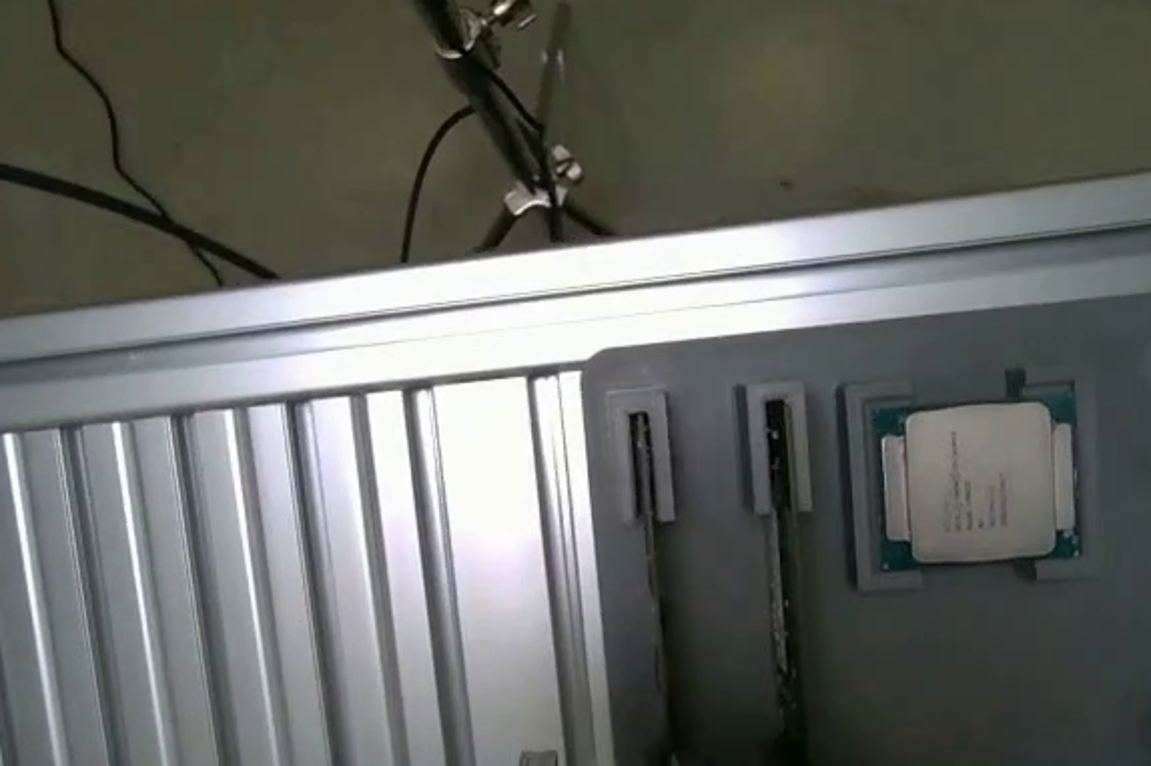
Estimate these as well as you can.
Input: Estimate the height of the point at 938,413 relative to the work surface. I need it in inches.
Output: about 0.9 inches
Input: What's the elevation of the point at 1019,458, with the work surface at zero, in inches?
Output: about 0.9 inches
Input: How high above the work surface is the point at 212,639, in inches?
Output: about 0.0 inches
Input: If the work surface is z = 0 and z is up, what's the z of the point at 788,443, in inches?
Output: about 1.2 inches
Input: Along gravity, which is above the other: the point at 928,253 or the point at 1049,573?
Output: the point at 1049,573
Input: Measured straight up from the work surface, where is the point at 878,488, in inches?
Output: about 0.8 inches
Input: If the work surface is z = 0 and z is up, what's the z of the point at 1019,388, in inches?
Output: about 0.7 inches
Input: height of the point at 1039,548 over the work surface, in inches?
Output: about 0.9 inches
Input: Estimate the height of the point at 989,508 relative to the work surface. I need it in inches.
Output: about 0.9 inches
